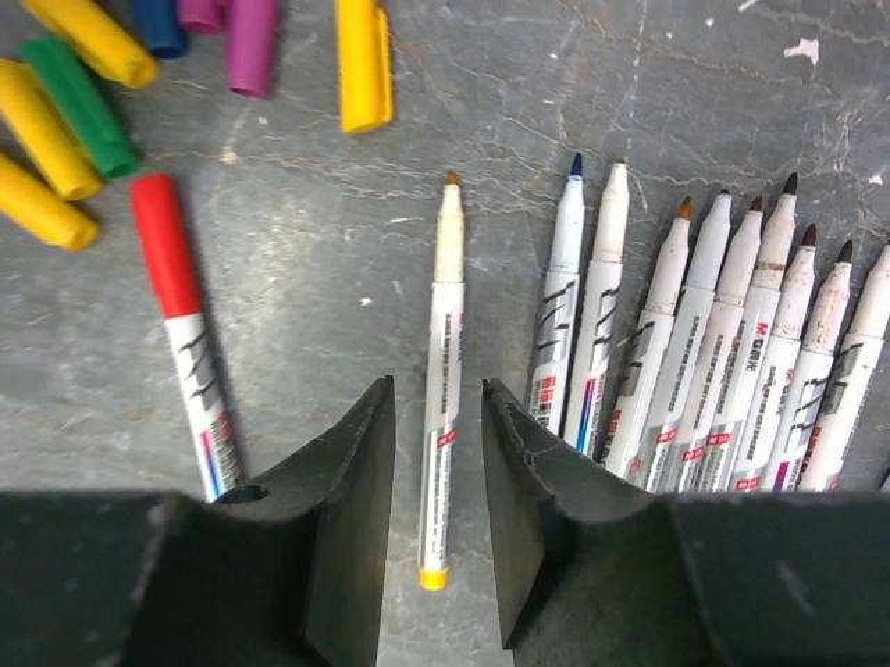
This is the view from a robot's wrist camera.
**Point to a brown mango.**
I can't see the brown mango here.

**Any red-capped pen in view?**
yep

